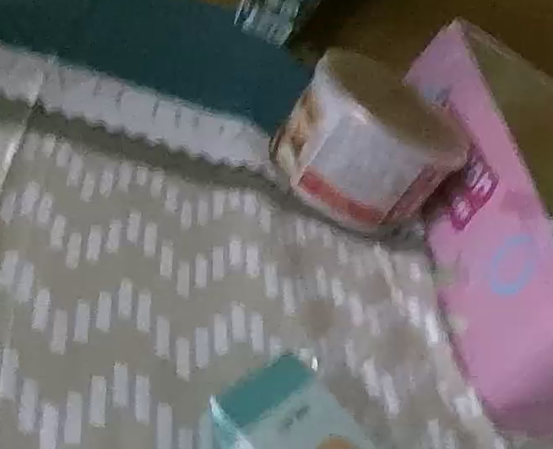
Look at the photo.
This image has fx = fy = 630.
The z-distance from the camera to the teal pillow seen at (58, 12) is 30.3 centimetres.
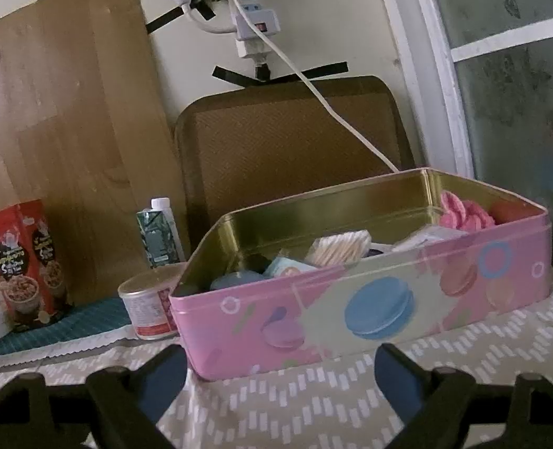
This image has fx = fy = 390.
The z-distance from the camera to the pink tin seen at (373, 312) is 23.7 centimetres.
